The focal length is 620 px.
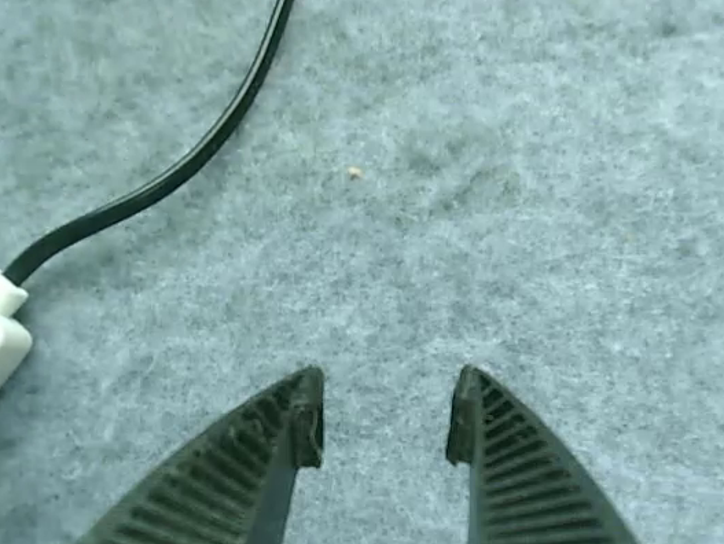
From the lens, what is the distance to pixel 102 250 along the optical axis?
0.161 meters

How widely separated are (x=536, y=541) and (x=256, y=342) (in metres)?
0.091

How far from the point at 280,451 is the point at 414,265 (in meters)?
0.070

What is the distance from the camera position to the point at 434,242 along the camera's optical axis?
161mm

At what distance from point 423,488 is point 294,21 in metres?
0.129

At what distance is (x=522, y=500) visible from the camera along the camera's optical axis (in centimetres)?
9.1

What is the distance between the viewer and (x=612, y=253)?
16.1 centimetres

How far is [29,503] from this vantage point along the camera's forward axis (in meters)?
0.150

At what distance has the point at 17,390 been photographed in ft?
0.508

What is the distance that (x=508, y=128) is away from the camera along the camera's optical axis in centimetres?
16.7

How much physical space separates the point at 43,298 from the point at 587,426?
0.140m

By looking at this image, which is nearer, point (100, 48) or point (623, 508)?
point (623, 508)

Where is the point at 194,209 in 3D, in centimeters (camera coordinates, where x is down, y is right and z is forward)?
(-1.6, -4.4, 16.3)

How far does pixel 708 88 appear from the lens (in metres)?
0.170

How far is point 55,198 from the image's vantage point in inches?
6.43

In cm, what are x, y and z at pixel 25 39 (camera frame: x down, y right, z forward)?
(-6.4, -9.2, 17.1)

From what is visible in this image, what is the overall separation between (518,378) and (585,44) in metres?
0.095

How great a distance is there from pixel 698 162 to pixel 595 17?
0.050m

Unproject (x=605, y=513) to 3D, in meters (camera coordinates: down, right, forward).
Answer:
(0.034, 0.034, 0.088)

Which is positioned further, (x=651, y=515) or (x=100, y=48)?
(x=100, y=48)
